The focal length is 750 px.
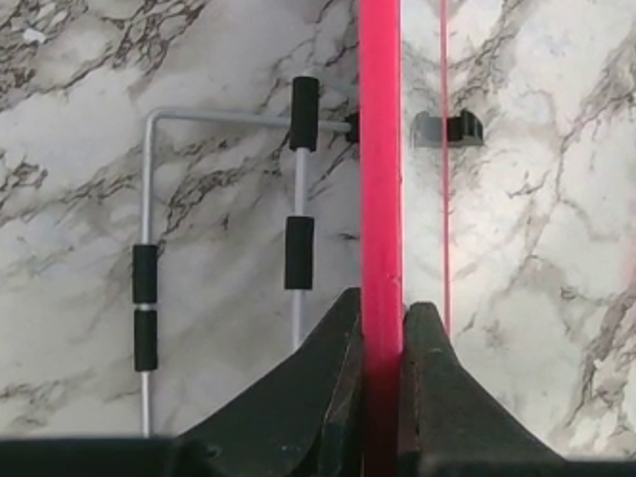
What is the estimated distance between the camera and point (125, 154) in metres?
0.34

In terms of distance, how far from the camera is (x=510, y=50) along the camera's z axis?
1.409 feet

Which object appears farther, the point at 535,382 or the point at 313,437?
the point at 535,382

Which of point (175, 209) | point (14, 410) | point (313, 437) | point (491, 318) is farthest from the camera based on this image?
point (491, 318)

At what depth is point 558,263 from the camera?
0.44 metres

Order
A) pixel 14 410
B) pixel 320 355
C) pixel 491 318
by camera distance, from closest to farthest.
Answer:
1. pixel 320 355
2. pixel 14 410
3. pixel 491 318

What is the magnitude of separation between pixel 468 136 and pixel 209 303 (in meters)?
0.16

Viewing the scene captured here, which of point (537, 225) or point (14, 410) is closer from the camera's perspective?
point (14, 410)

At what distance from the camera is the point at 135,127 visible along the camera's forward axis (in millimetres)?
344

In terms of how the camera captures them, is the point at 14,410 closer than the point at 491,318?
Yes

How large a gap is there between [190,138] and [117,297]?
3.08 inches

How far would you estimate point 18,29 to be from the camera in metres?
0.33

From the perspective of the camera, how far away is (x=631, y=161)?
47.0 centimetres

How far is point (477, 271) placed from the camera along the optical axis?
0.42m

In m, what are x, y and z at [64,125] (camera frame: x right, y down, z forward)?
(-0.106, -0.048, 0.332)

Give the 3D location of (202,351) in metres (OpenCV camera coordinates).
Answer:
(-0.052, 0.052, 0.355)

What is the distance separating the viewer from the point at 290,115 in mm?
373

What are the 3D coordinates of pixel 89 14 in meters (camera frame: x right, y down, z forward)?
(-0.098, -0.097, 0.336)

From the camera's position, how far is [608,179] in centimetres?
46.1

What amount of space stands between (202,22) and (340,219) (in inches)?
4.53

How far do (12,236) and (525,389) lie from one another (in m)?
0.28

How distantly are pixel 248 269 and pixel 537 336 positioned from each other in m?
0.18

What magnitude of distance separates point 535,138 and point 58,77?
0.856 ft
